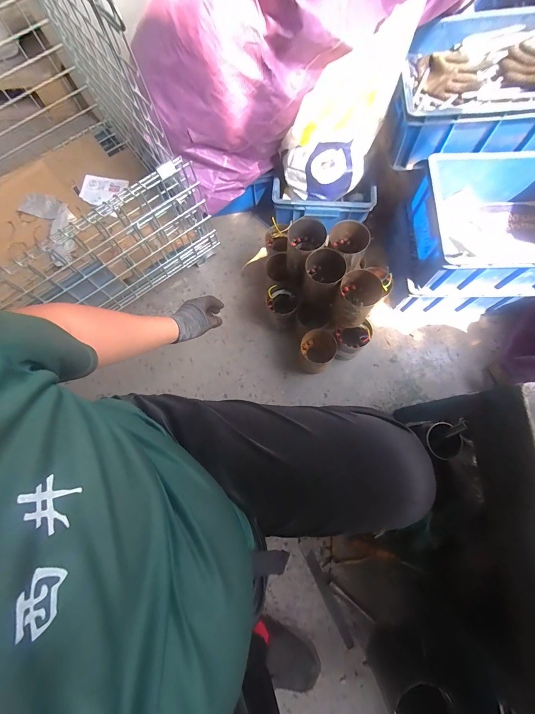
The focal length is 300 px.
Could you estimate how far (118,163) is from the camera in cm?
91.1

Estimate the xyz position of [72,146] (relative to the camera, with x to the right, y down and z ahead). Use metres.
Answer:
(-0.613, -0.663, 0.937)

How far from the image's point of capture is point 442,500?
72.9 centimetres

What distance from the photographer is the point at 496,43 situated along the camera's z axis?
2.291ft

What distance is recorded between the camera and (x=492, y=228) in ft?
2.607

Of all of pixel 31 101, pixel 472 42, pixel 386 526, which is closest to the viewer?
pixel 386 526

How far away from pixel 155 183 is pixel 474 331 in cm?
92.2

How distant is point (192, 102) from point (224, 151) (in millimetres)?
125

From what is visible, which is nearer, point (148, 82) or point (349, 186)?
point (148, 82)

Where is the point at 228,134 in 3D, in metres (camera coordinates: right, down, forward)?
(-0.089, -0.506, 0.678)

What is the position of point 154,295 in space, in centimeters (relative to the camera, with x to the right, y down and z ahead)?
(-35.8, -19.5, 94.1)

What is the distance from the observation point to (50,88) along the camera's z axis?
2.769 ft

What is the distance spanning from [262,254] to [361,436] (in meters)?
0.740

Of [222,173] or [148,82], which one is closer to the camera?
[148,82]

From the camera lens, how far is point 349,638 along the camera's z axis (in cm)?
69.6

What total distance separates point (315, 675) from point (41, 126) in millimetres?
1630

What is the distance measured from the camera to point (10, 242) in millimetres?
886

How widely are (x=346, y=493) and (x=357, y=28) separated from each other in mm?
796

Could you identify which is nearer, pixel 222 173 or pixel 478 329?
pixel 222 173

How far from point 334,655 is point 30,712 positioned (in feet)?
2.602

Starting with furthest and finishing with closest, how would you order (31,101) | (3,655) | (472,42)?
(31,101) > (472,42) > (3,655)

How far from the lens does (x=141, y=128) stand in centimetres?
67.2

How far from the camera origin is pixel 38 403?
192 millimetres
